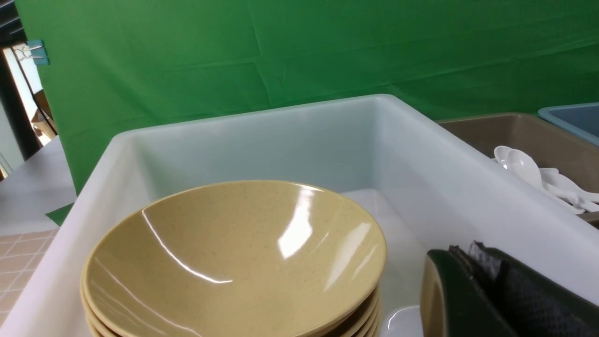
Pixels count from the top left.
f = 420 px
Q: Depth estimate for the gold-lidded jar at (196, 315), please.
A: I'd need a view that shows the gold-lidded jar, and this one doesn't.
